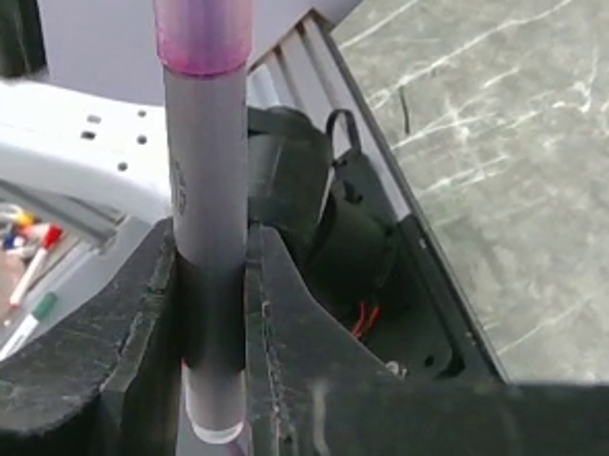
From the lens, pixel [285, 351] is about 0.088 metres away.
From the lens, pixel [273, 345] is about 0.090 metres away.
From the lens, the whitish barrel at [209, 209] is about 0.113 metres away.
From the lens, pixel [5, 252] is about 0.917 metres away.
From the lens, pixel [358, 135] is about 0.577 metres away.
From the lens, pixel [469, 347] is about 0.461 metres away.
